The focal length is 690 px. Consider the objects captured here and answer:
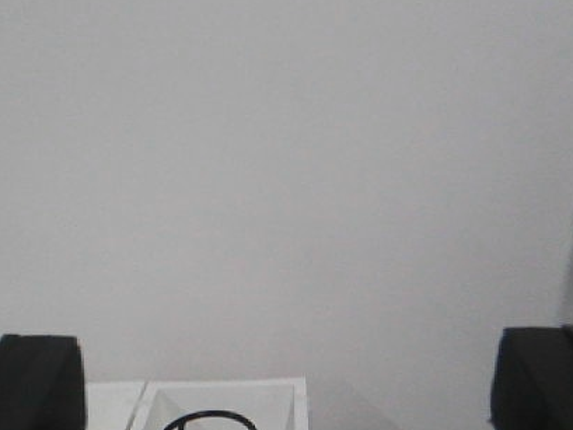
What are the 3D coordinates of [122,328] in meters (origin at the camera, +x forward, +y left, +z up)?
(0.737, 0.172, -0.120)

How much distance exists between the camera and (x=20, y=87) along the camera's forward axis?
2.205 feet

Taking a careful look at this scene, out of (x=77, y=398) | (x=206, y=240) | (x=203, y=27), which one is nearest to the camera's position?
(x=77, y=398)

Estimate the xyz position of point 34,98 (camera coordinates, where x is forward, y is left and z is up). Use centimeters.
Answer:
(67.5, 24.5, 11.4)

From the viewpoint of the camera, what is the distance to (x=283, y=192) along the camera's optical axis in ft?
2.272

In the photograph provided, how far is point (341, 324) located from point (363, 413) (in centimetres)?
10.7

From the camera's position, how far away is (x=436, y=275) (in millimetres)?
710

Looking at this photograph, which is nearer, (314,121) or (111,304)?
(314,121)

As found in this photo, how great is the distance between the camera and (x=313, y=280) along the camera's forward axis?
716mm

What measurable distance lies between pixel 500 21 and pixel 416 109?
0.111 meters

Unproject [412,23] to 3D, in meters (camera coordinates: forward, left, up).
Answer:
(0.644, -0.119, 0.181)

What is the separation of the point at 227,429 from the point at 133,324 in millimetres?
175

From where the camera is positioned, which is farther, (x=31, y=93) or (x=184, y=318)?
(x=184, y=318)

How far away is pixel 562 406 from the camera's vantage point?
9.2 cm

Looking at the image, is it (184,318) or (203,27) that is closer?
(203,27)

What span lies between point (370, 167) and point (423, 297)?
0.149 metres

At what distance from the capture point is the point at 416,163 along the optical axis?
680mm

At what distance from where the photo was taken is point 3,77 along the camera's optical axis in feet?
2.198

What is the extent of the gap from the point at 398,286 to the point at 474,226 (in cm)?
9.8

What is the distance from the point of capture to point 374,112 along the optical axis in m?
0.668

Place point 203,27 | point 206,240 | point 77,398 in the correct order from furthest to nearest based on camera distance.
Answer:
point 206,240 → point 203,27 → point 77,398

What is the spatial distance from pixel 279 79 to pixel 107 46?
0.550 ft

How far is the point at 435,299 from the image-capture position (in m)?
0.717
